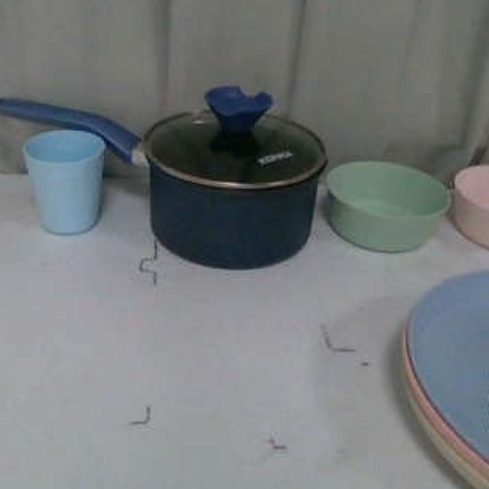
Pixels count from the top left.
**Is the green bowl at column 367, row 217 positioned on the right or on the left of the light-blue cup at column 63, row 159, as seen in the image?**
right

**Would a finger opening of 20 cm be too small for the green bowl at column 367, row 217?**
no

**Is the light-blue cup at column 63, row 159 too wide to fit in a gripper that opens to 10 cm?**
no

